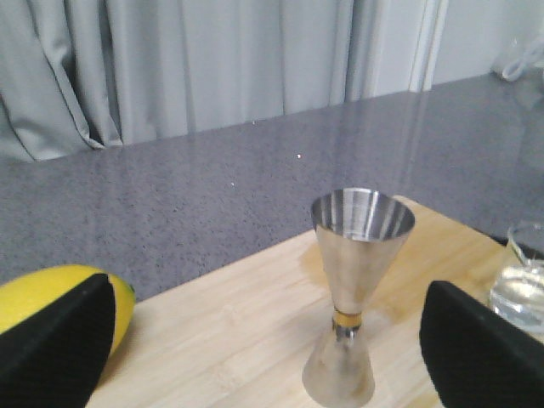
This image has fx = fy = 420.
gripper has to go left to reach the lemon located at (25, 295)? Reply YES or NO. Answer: YES
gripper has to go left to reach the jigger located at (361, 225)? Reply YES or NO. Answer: NO
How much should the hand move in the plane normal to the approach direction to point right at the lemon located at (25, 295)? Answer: left by 0.122 m, down by 0.053 m
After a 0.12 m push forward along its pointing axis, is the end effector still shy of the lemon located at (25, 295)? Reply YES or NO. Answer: NO
